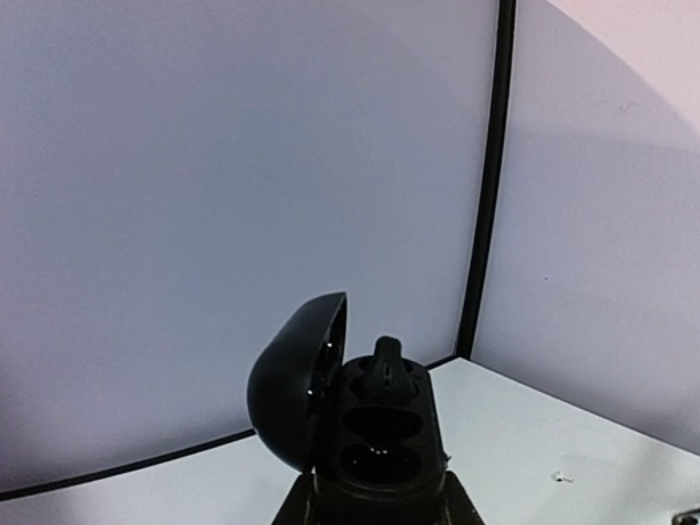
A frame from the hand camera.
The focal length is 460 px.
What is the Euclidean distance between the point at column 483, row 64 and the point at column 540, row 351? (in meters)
Roughly 0.646 m.

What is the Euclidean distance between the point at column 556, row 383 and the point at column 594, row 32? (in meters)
Roughly 0.760 m.

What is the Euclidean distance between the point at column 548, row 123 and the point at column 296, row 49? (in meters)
Roughly 0.565 m.

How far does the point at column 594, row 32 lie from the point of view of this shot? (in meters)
It's roughly 0.759 m from the lens.

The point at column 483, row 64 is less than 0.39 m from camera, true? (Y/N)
N

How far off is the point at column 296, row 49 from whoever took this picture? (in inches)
Maybe 24.0 in.

